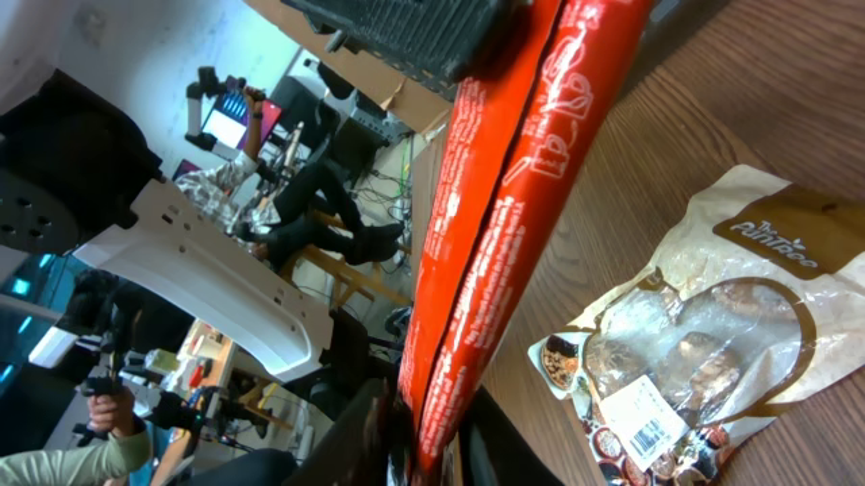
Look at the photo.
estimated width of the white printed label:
3.7 centimetres.
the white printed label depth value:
27.0 centimetres.
